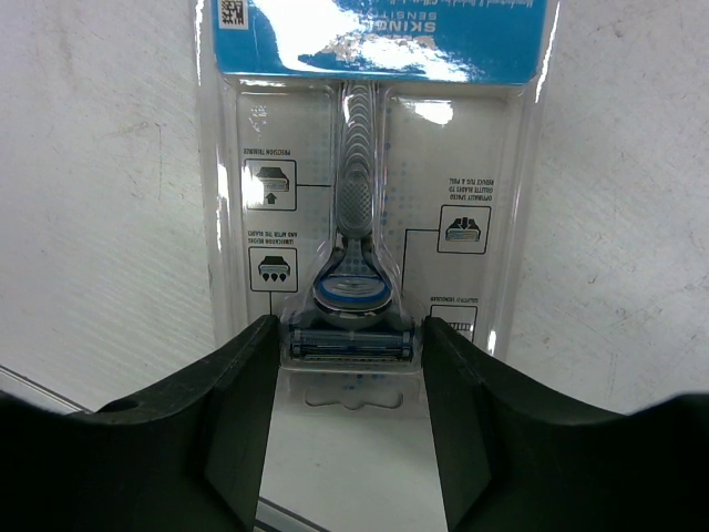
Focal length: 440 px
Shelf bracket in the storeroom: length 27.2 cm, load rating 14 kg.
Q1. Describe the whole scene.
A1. A razor in clear plastic packaging with a blue label lies on a pale, scuffed surface, appearing upside down to the camera. Two dark gripper fingers reach in from the bottom of the view, on either side of the razor's head. Bright reflections shine off the plastic and the label.

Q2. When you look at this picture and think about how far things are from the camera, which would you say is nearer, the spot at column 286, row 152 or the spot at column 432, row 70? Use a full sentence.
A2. Measured from the camera, the closer of the spot at column 286, row 152 and the spot at column 432, row 70 is the spot at column 432, row 70.

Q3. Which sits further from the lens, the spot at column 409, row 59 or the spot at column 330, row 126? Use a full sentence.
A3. Of the spot at column 330, row 126 and the spot at column 409, row 59, the camera is farther from the spot at column 330, row 126.

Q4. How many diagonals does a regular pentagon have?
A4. A regular pentagon has five diagonals.

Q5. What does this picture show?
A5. It shows a packaged razor on a whitish surface, with a pair of dark gripper fingers at its lower end.

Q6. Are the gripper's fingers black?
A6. Yes, the gripper's fingers are black.

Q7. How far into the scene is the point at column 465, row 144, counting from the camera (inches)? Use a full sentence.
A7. From where the picture was taken, the point at column 465, row 144 is about 5.2 inches away.

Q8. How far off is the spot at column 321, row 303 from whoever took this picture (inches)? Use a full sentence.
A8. The camera is separated from the spot at column 321, row 303 by 5.3 inches.

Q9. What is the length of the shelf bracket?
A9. 27.2 cm

